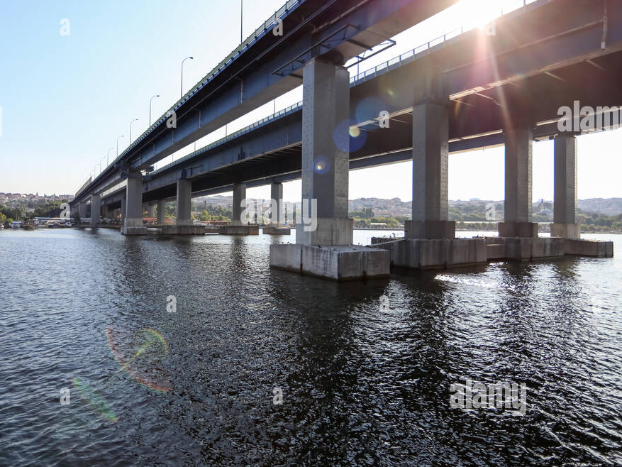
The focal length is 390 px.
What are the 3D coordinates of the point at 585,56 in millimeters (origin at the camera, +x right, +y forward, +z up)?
(17844, 27526, 11585)

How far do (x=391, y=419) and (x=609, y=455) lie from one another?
10.9ft

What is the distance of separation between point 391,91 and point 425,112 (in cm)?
484

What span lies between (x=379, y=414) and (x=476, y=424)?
172 centimetres

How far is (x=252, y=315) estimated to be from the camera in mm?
15372

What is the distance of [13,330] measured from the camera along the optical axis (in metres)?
12.0

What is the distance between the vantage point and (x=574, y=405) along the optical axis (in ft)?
27.1

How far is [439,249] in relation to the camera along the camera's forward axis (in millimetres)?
34700

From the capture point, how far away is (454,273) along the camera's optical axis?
104 ft

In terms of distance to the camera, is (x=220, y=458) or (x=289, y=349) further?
(x=289, y=349)

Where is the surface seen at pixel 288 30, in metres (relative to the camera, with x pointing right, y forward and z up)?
(-1.86, 29.30, 15.12)

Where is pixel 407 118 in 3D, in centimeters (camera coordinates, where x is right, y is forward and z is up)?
(1035, 4417, 1256)

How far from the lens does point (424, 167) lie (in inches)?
1422

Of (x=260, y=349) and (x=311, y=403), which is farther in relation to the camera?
(x=260, y=349)

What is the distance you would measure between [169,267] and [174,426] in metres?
26.3

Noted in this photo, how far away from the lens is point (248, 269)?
102 ft

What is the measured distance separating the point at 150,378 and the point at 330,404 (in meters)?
4.26

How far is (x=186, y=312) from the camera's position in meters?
15.6

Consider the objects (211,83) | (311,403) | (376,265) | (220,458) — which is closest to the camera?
(220,458)

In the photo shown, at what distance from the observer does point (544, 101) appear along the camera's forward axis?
3916cm

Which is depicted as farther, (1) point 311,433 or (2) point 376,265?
(2) point 376,265

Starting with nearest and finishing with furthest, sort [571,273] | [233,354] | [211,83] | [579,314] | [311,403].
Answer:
[311,403], [233,354], [579,314], [571,273], [211,83]

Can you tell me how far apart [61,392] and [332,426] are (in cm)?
573
